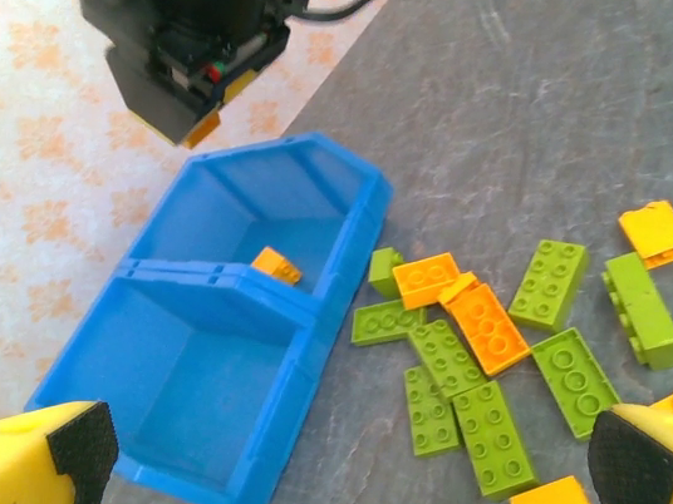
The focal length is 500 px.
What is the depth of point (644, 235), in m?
0.33
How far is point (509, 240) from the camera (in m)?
0.40
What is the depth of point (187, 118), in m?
0.26
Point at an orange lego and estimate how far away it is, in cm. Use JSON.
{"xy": [658, 235], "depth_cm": 32.1}
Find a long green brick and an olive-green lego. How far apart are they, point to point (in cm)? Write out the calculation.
Long green brick: pixel (583, 391), depth ≈ 29.7 cm
Olive-green lego: pixel (541, 305), depth ≈ 33.0 cm
Offset in the image plane ≈ 5.0 cm
Depth offset = 33.0 - 29.7 = 3.3 cm
Distance = √(offset in the image plane² + depth offset²) = √(5.0² + 3.3²) = 6.0 cm
